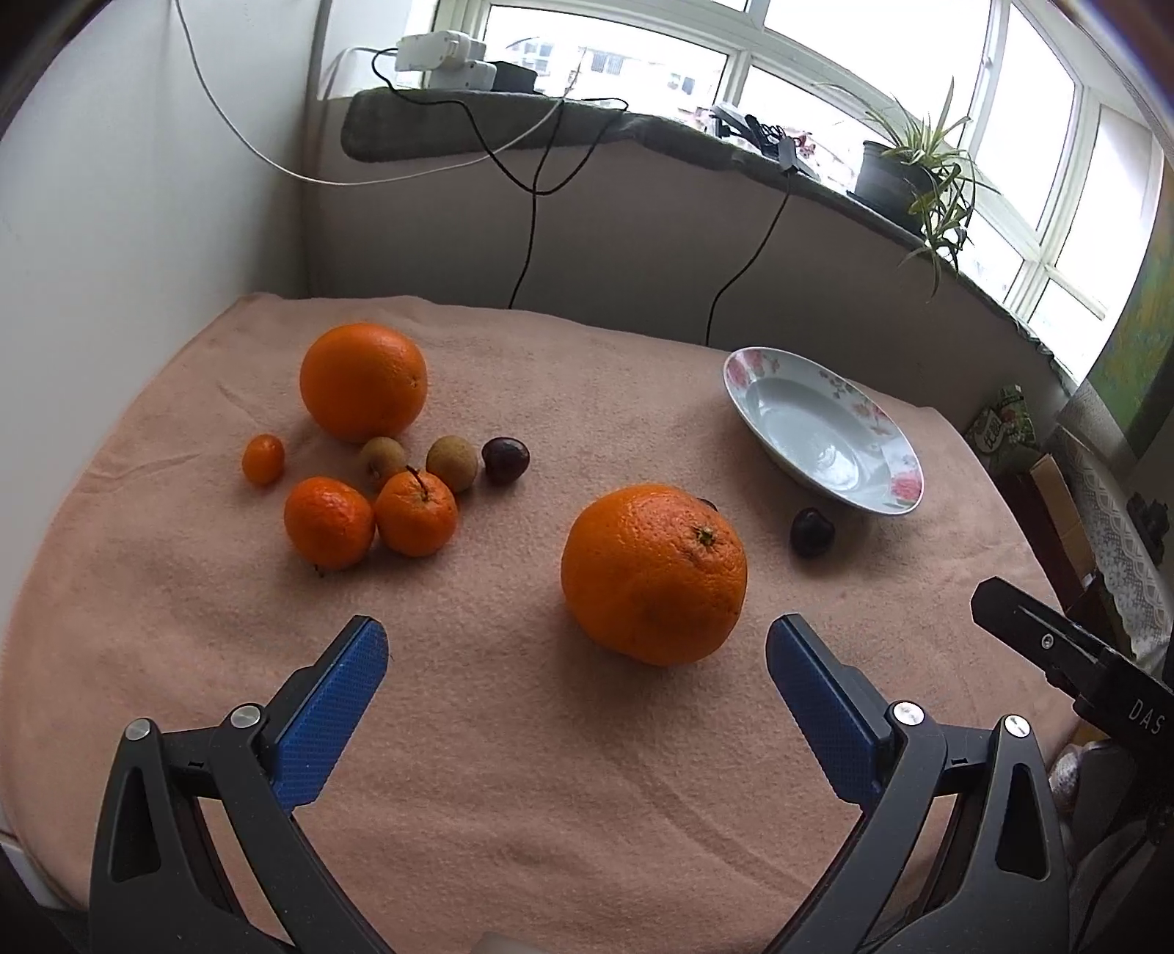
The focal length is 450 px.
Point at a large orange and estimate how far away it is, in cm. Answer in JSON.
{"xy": [654, 568], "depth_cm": 14.6}
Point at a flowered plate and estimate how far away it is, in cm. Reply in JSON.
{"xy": [821, 428], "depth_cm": 32.8}
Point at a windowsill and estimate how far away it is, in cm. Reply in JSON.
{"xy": [385, 127], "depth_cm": 32.0}
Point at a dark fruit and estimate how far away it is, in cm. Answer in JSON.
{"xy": [813, 534], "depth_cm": 22.8}
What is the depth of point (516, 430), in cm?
25.8
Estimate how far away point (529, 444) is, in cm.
25.3
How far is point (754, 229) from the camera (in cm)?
42.8
